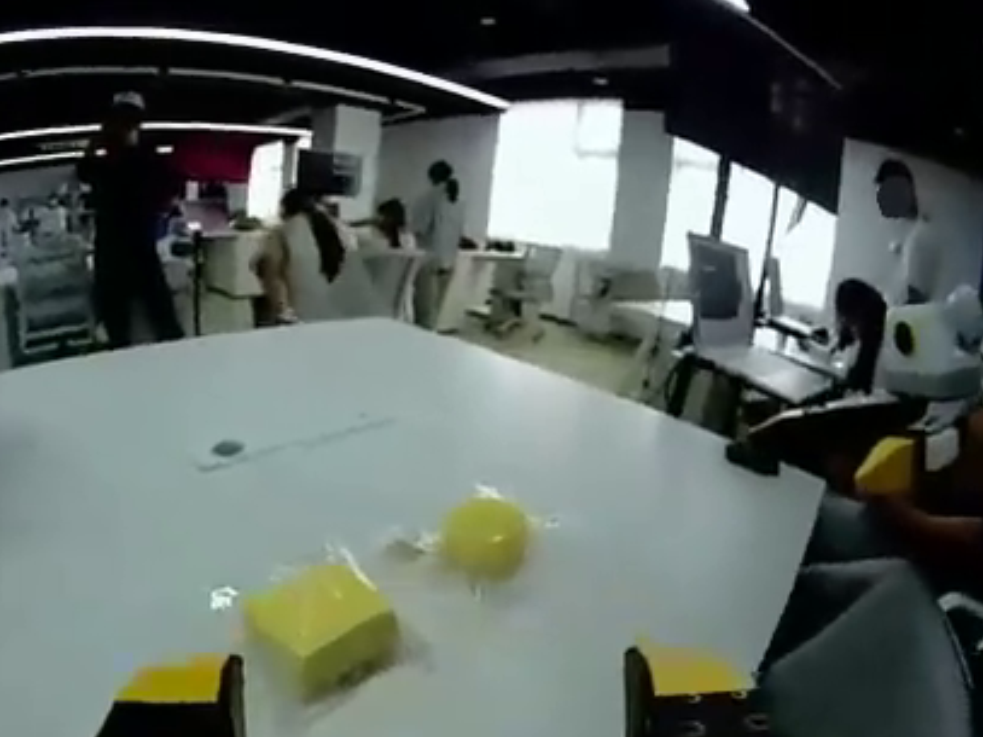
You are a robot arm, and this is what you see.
1. Shifting the round yellow silicone block located at [489, 527] which way, right or left in the camera view, would widen the horizontal gap between it and the square silicone block located at [322, 624]?
right
2. If the camera pans left, will the square silicone block located at [322, 624] drift toward the middle of the frame?
yes
